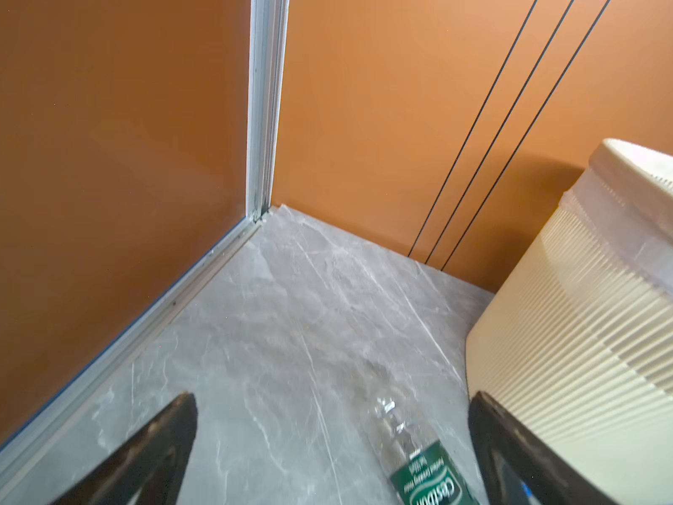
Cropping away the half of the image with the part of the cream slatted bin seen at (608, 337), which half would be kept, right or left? left
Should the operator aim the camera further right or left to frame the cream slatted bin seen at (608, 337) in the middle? right
